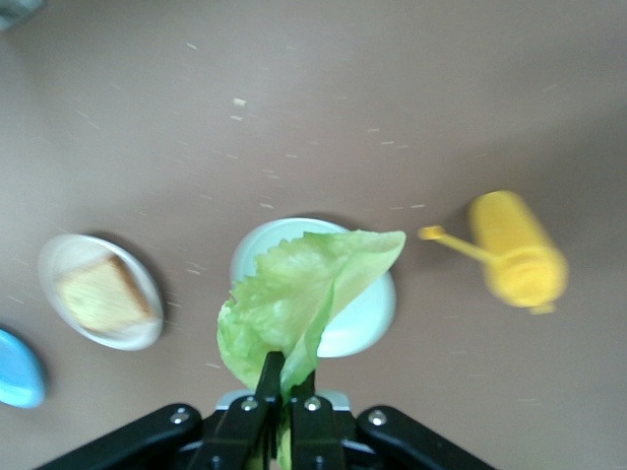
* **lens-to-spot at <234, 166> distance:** 0.474 m
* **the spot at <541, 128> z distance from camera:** 0.367 m
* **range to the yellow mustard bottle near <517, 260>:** 0.284 m
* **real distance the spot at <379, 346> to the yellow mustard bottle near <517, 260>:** 0.280 m
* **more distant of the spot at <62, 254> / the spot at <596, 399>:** the spot at <62, 254>
